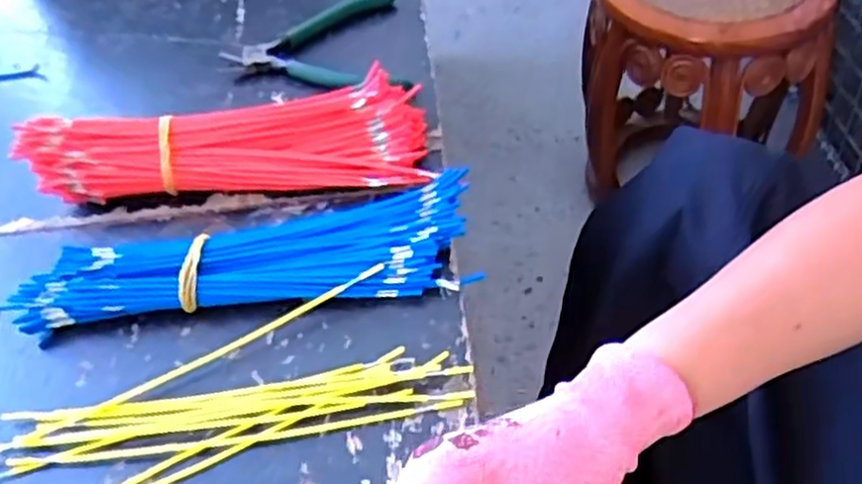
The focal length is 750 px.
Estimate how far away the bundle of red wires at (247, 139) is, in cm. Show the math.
Endpoints: (12, 149), (427, 123)
Real size ≈ 27.6 cm
Apparent size = √((427 - 12)² + (149 - 123)²) = 416 px
Depth = focal length × real size / apparent size = 750 × 27.6 / 416 = 49.8 cm
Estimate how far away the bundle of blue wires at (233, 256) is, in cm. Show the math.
Endpoints: (8, 317), (465, 223)
Real size ≈ 28.1 cm
Apparent size = √((465 - 8)² + (317 - 223)²) = 467 px
Depth = focal length × real size / apparent size = 750 × 28.1 / 467 = 45.1 cm
